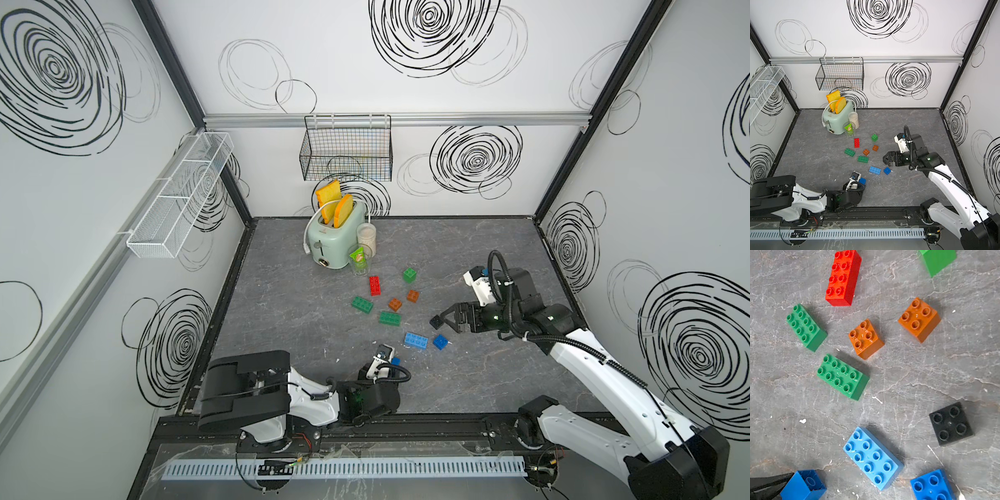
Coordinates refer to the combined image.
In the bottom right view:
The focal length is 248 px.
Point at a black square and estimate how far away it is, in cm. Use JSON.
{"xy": [951, 422], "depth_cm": 23.5}
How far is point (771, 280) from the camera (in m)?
0.432
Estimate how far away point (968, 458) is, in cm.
24.1
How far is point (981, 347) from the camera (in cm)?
25.0
